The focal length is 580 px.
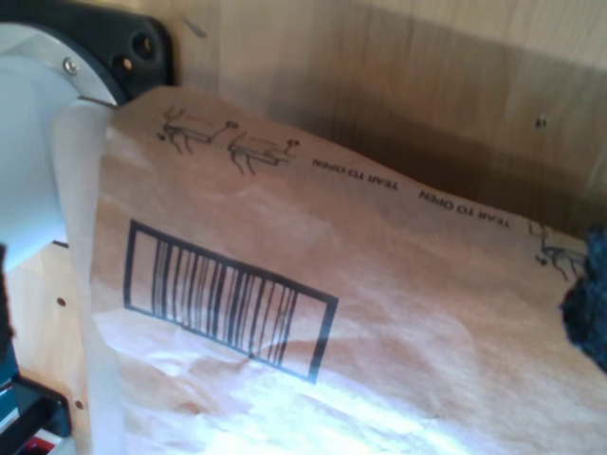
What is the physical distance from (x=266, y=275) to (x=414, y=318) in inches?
1.89

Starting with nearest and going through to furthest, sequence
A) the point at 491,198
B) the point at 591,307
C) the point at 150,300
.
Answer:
the point at 591,307 < the point at 150,300 < the point at 491,198

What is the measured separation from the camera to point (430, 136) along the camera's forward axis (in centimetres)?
24.9

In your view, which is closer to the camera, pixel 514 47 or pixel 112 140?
pixel 112 140

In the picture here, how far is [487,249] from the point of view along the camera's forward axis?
16.4 centimetres

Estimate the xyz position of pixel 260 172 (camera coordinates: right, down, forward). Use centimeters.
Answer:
(-1.3, -1.8, 17.9)

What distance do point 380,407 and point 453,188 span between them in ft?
0.360

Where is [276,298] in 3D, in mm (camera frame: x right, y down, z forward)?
(-8, 22, 186)

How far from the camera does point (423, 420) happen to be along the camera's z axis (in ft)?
0.605

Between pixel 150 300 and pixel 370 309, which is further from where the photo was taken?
pixel 150 300

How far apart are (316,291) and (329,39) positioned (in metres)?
0.121

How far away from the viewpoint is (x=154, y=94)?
19.8 centimetres

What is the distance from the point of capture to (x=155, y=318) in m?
0.211

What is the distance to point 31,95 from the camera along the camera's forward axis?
0.855 feet

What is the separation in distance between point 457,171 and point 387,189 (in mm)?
89

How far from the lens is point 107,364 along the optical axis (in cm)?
28.1

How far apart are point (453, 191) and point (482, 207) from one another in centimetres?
8.4

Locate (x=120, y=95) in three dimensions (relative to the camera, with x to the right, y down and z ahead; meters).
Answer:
(-0.088, -0.066, 0.284)

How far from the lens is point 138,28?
270 millimetres

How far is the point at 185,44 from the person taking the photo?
27.3 cm

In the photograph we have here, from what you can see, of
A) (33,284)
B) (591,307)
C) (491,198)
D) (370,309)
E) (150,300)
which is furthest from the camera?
(33,284)

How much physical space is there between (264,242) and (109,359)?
13.8cm

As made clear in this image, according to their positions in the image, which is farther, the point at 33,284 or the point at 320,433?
the point at 33,284
